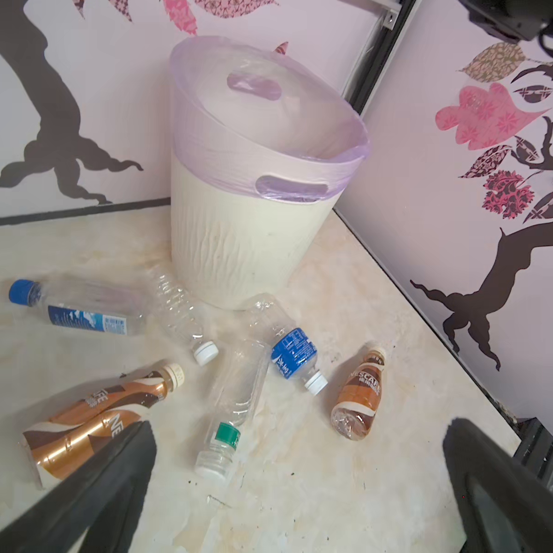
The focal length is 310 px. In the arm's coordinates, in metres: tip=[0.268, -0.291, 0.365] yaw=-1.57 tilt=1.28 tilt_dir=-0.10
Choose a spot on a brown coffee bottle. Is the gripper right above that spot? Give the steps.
Brown coffee bottle: at (358, 394)
Spot straight below the gripper: below the image
Gap right in the image ≈ 0.204 m
Gap up in the image ≈ 0.169 m
Image right, in the arm's axes = (cos(yaw), sin(yaw)) = (cos(-1.57), sin(-1.57)) = (0.001, -1.000)
Image up, in the arm's axes = (-sin(yaw), cos(yaw)) = (1.000, 0.001)
Move = gap right · image right + gap up · image up = 0.204 · (0.001, -1.000) + 0.169 · (1.000, 0.001) = (0.169, -0.204) m
New position = tip + move = (0.268, -0.291) + (0.169, -0.204) = (0.437, -0.495) m
Length of the move = √(0.169² + (-0.204)²) = 0.265 m
Lined up (within 0.02 m)? 0.265 ≥ 0.02, so no
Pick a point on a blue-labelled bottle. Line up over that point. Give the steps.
Blue-labelled bottle: at (292, 353)
Spot straight below the gripper: below the image
Gap right in the image ≈ 0.101 m
Gap up in the image ≈ 0.211 m
Image right, in the arm's axes = (cos(yaw), sin(yaw)) = (cos(-1.57), sin(-1.57)) = (0.001, -1.000)
Image up, in the arm's axes = (-sin(yaw), cos(yaw)) = (1.000, 0.001)
Move = gap right · image right + gap up · image up = 0.101 · (0.001, -1.000) + 0.211 · (1.000, 0.001) = (0.211, -0.101) m
New position = tip + move = (0.268, -0.291) + (0.211, -0.101) = (0.479, -0.392) m
Length of the move = √(0.211² + (-0.101)²) = 0.234 m
Lined up already (within 0.02 m)? 0.234 ≥ 0.02, so no
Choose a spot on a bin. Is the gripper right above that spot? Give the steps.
Bin: at (233, 249)
Spot straight below the gripper: below the image
Gap right in the image ≈ -0.020 m
Gap up in the image ≈ 0.280 m
Image right, in the arm's axes = (cos(yaw), sin(yaw)) = (cos(-1.57), sin(-1.57)) = (0.001, -1.000)
Image up, in the arm's axes = (-sin(yaw), cos(yaw)) = (1.000, 0.001)
Move = gap right · image right + gap up · image up = -0.020 · (0.001, -1.000) + 0.280 · (1.000, 0.001) = (0.280, 0.020) m
New position = tip + move = (0.268, -0.291) + (0.280, 0.020) = (0.548, -0.271) m
Length of the move = √(0.280² + 0.020²) = 0.281 m
Lined up (within 0.02 m)? 0.281 ≥ 0.02, so no
